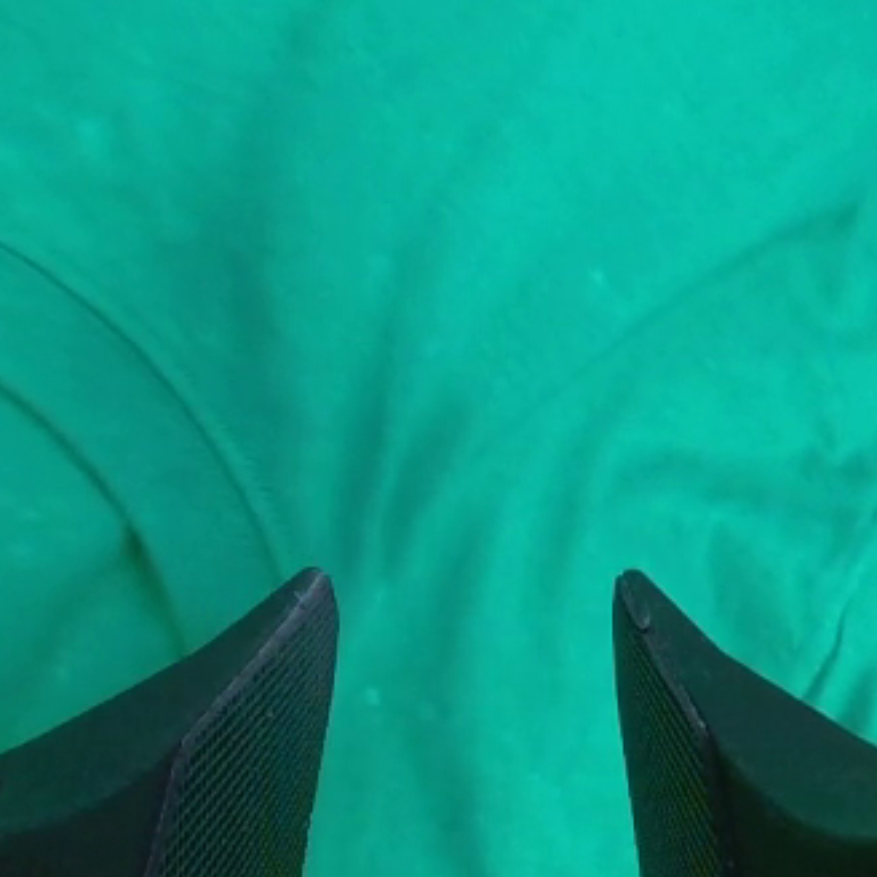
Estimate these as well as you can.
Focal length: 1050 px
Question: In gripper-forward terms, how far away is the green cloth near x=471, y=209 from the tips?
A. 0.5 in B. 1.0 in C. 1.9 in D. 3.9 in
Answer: D

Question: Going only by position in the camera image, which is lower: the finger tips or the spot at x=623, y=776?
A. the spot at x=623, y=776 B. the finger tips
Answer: A

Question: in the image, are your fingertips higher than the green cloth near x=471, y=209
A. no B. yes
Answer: A

